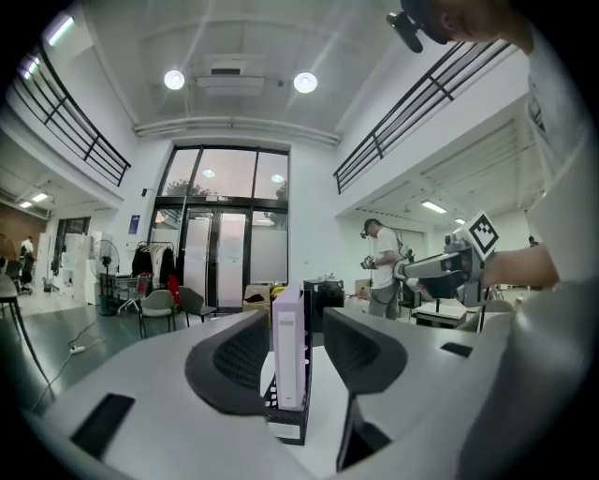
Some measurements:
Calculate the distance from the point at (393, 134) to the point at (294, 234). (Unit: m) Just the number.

2.89

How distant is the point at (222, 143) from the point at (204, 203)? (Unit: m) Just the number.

2.01

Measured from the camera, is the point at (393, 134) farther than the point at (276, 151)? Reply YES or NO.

NO.

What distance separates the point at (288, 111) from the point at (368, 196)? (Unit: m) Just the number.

3.27

